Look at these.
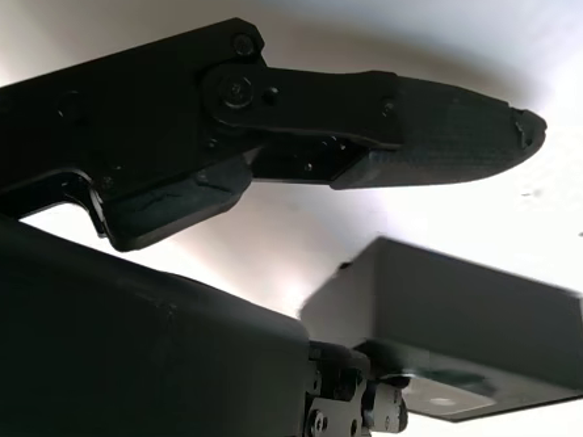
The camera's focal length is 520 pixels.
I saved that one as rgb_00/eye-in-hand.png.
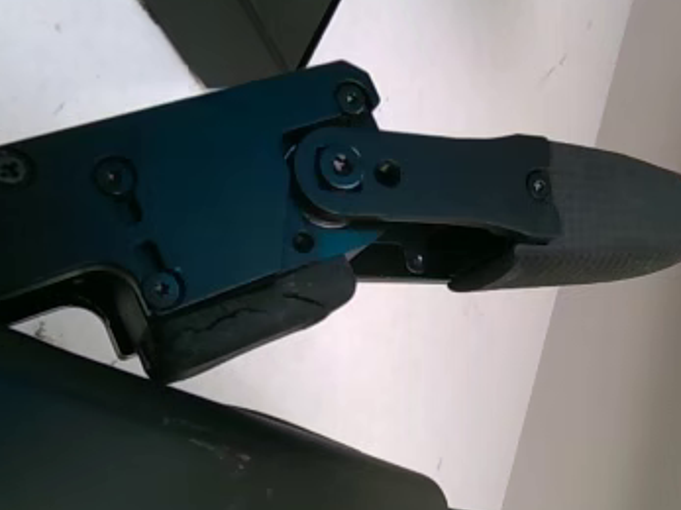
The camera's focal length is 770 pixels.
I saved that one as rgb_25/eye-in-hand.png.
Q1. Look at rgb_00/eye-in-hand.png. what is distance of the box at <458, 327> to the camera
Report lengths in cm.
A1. 17.4 cm

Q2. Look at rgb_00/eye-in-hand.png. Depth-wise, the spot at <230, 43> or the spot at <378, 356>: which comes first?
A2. The spot at <230, 43>

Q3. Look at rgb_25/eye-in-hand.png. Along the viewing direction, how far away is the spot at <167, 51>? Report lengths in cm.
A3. 25.6 cm

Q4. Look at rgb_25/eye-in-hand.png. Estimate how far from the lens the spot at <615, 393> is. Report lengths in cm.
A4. 81.9 cm

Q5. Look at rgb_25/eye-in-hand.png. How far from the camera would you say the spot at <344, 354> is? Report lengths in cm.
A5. 40.2 cm

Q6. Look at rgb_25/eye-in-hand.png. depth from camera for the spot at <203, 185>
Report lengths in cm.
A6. 8.3 cm

